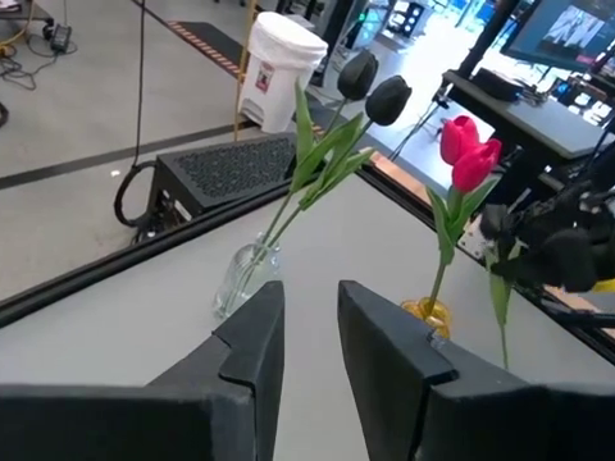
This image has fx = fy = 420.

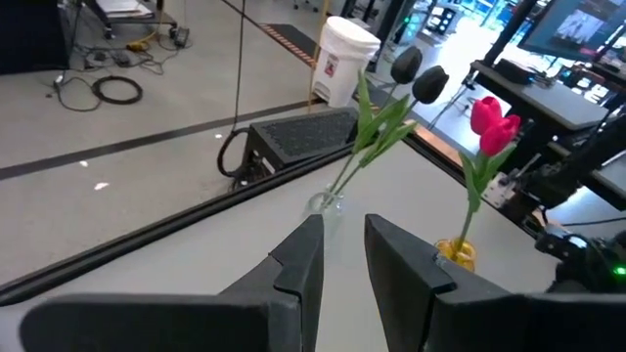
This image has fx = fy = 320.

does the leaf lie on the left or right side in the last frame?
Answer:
right
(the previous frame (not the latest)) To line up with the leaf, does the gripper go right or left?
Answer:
right
